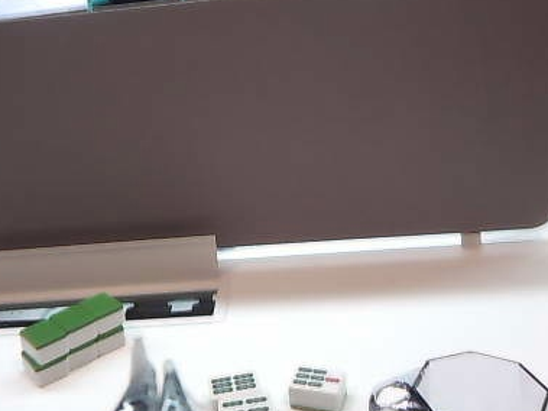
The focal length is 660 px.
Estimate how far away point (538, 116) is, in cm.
77.5
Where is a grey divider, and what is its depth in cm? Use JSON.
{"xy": [385, 107], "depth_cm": 77.9}
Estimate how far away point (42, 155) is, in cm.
82.5
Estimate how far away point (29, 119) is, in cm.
81.1
